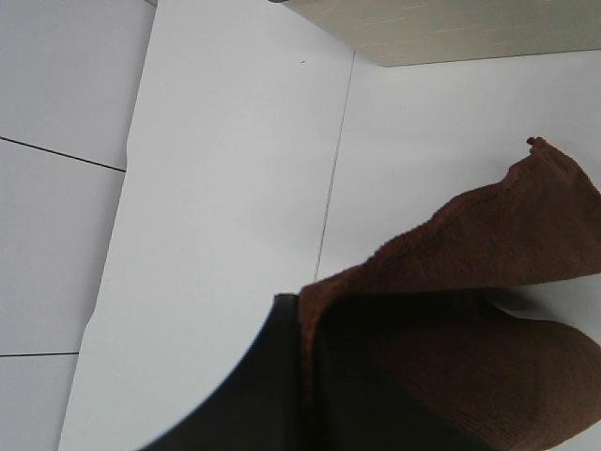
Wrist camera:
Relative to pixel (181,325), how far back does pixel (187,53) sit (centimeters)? Around 14.7 cm.
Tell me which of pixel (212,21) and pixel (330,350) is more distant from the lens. Pixel (212,21).
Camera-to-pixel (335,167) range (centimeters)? Around 62.3 cm.
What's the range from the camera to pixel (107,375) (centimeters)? Around 89.8 cm.
